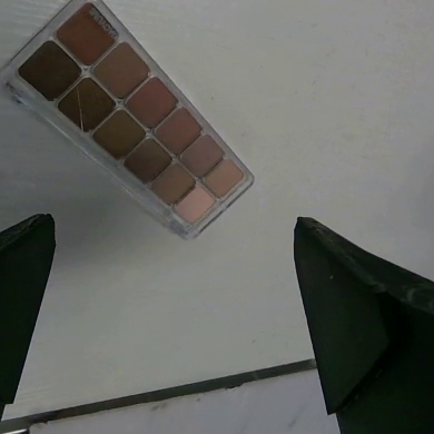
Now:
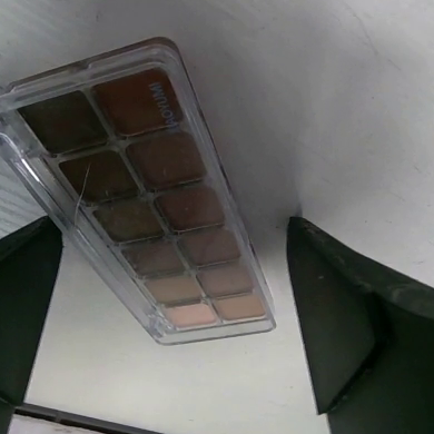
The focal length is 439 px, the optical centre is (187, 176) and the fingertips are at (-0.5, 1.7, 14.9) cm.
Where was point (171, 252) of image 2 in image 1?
[158, 148]
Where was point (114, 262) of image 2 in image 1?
[124, 177]
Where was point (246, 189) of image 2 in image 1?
[179, 72]
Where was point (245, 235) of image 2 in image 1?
[197, 109]
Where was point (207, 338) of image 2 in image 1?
[214, 217]
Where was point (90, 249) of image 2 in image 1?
[107, 170]
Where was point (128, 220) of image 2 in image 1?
[118, 133]
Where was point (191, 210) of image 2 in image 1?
[154, 104]
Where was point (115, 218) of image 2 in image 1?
[109, 136]
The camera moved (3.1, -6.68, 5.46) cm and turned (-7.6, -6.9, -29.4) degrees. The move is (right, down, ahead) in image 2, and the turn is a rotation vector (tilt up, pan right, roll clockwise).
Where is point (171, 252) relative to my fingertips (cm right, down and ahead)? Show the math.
Same point in image 1: (158, 148)
Lens distortion: small
Without the rotation = (158, 148) rotated by (7.6, 6.9, 29.4) degrees = (241, 94)
Disparity in y = 94 - 252 = -158 px
Pixels from centre = 94 - 176 = -82 px
Depth = (focal length · move down - pixels from centre · move ahead) / disparity = (439 · (-6.68) - (-82) · 5.46) / (-158) = (-2932.52 - (-447.72)) / (-158) = -2484.8 / (-158) = 15.7 cm
Right of the camera = (x - centre x) · depth / focal length = (171 - 187) · 15.7 / 439 = -0.6 cm
Down from the camera = (y - centre y) · depth / focal length = (252 - 176) · 15.7 / 439 = 2.7 cm
Offset = (right, down, depth) - fingertips = (-0.6, 2.7, 15.7) - (-0.5, 1.7, 14.9) = (-0.1, 1.0, 0.8) cm
Between the fingers? maybe
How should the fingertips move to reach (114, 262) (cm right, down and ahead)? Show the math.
Same point in image 1: (124, 177)
Lens distortion: small
Without the rotation = (124, 177) rotated by (7.6, 6.9, 29.4) degrees = (197, 103)
Disparity in y = 103 - 262 = -159 px
Pixels from centre = 103 - 176 = -73 px
Depth = (focal length · move down - pixels from centre · move ahead) / disparity = (439 · (-6.68) - (-73) · 5.46) / (-159) = (-2932.52 - (-398.58)) / (-159) = -2533.94 / (-159) = 15.9 cm
Right of the camera = (x - centre x) · depth / focal length = (114 - 187) · 15.9 / 439 = -2.6 cm
Down from the camera = (y - centre y) · depth / focal length = (262 - 176) · 15.9 / 439 = 3.1 cm
Offset = (right, down, depth) - fingertips = (-2.6, 3.1, 15.9) - (-0.5, 1.7, 14.9) = (-2.1, 1.4, 1.0) cm
Between the fingers? maybe
